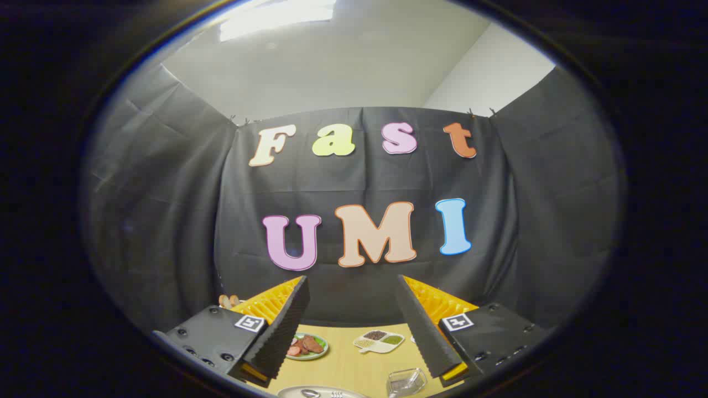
**farther from camera: the black cloth wall at column 365, row 182 than the white dish at column 380, row 341?
1. No
2. Yes**
2

**farther from camera: the surface at column 503, row 270 than the surface at column 308, row 98?
1. Yes
2. No**
2

**farther from camera: the surface at column 441, row 262 than the surface at column 391, row 156?
1. Yes
2. No**
2

**Tell me how far into the scene the surface at column 446, row 145 sits, measured from the camera.
1. 35.4 inches
2. 59.2 inches
3. 99.1 inches**
1

**Is the camera more than 50 inches away from the surface at column 205, row 235?
1. Yes
2. No**
2

**Can you estimate how far the white dish at column 380, row 341 is from the surface at column 503, row 270?
1. 29.2 inches
2. 6.3 inches
3. 13.5 inches
4. 63.1 inches**
1

